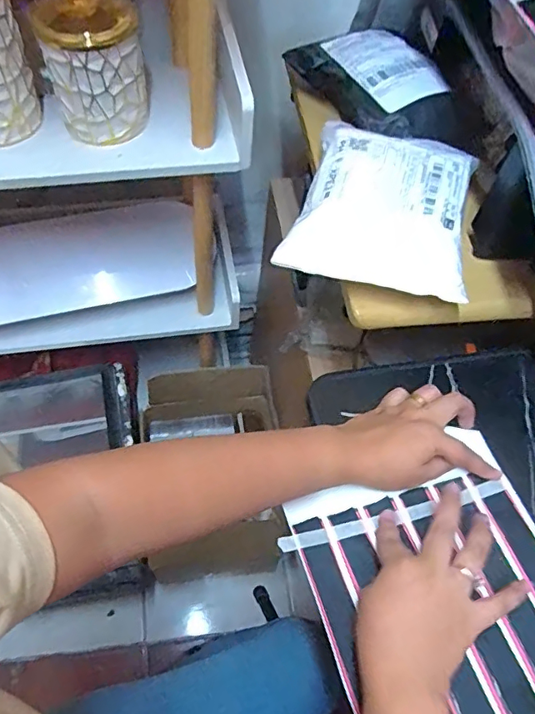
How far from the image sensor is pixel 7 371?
953 millimetres

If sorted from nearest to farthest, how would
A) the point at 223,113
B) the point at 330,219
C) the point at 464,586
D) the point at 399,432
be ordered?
1. the point at 464,586
2. the point at 399,432
3. the point at 330,219
4. the point at 223,113

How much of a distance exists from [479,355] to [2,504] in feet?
1.519

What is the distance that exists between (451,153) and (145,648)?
97.7 cm

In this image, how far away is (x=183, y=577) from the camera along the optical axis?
1.019m

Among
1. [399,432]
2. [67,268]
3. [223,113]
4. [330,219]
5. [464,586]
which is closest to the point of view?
[464,586]

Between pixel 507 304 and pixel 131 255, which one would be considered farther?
pixel 131 255

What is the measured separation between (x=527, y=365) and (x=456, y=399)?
4.52 inches

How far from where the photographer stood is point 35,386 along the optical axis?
2.978ft

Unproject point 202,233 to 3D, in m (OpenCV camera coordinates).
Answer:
(-0.099, -0.185, 0.814)

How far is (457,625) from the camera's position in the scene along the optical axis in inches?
13.67

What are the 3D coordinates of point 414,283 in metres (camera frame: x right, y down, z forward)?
(0.135, -0.066, 0.494)

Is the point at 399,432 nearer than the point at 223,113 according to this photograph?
Yes

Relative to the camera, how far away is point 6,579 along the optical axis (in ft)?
0.827

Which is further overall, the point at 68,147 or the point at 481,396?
the point at 68,147

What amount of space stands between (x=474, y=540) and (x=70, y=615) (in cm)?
89.9

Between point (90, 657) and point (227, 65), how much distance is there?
39.82 inches

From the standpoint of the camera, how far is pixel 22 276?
30.77 inches

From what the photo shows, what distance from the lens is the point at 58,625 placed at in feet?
3.171

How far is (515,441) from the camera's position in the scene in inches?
19.30

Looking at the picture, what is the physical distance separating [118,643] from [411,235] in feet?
3.043

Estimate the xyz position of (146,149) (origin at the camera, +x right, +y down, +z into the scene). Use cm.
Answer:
(-13.9, -23.3, 61.6)

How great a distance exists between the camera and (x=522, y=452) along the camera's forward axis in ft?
1.588
